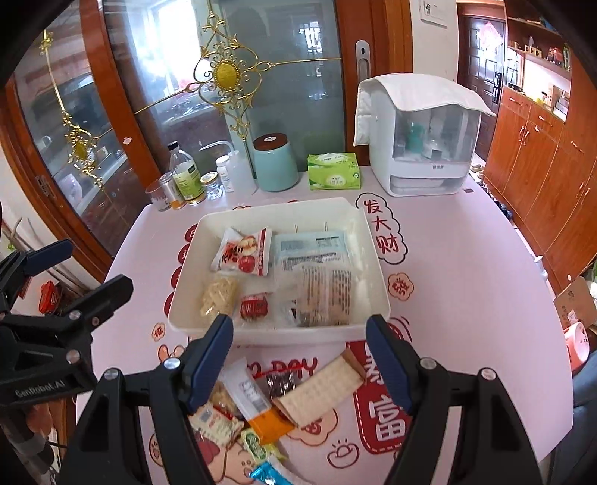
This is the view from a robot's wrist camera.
(1) The green tissue pack at (334,174) further away than the white covered appliance at (422,138)?
A) No B) Yes
Solution: B) Yes
(2) The point at (196,183) further away than the point at (323,228)?
A) Yes B) No
Solution: A) Yes
(3) The teal canister at (275,163) further away than the point at (159,172)?
A) Yes B) No
Solution: B) No
